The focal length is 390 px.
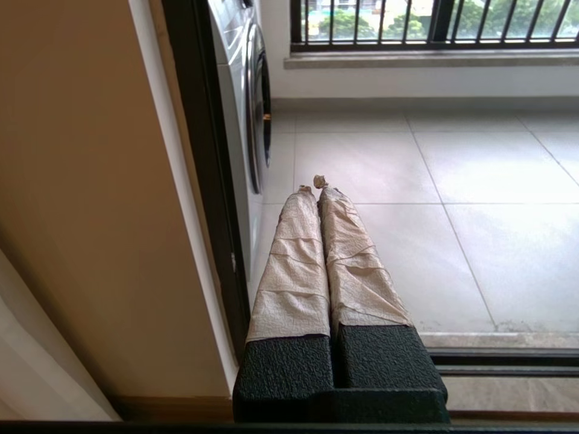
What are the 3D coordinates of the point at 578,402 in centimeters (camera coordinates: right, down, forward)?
(71.4, 46.0, 96.0)

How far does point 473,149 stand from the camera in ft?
6.78

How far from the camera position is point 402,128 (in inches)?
87.77

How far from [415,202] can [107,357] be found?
1.33 metres

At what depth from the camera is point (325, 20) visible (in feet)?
7.51

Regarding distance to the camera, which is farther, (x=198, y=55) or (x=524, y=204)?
(x=524, y=204)

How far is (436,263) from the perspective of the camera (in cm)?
142.5

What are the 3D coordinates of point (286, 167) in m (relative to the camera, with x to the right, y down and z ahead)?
(-0.015, -0.239, 1.906)

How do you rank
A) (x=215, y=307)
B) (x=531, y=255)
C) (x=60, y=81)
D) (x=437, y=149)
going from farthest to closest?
(x=437, y=149), (x=531, y=255), (x=215, y=307), (x=60, y=81)

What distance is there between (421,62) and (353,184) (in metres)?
0.98

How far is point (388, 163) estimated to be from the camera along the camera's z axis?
1945 mm

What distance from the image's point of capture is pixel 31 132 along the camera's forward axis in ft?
1.58

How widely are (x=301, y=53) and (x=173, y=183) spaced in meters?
2.04

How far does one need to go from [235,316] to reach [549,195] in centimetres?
156.9

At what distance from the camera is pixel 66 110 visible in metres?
0.46

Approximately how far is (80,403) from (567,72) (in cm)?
283.4

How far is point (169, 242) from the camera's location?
23.58 inches

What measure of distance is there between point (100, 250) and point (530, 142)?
2238mm

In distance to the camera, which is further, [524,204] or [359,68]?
[359,68]

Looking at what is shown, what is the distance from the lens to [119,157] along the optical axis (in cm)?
49.8

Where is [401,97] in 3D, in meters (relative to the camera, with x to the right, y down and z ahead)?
(0.684, -0.729, 2.409)

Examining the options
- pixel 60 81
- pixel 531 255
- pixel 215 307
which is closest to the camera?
pixel 60 81

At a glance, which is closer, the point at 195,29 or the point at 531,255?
the point at 195,29
